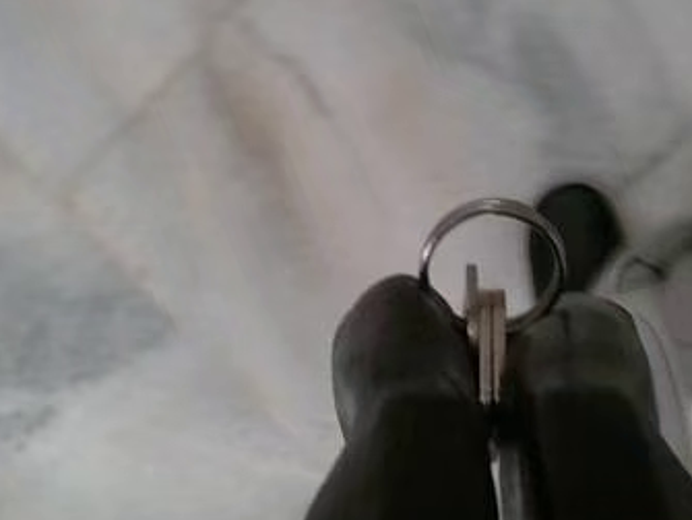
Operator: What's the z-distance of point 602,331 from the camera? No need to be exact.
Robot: 8cm, roughly.
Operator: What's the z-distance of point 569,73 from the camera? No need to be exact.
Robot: 60cm, roughly.
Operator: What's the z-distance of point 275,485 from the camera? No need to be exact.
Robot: 69cm, roughly.
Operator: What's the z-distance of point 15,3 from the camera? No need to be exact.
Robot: 68cm, roughly.
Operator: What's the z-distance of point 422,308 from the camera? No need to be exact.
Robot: 9cm, roughly.
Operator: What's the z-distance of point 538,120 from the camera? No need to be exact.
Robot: 61cm, roughly.
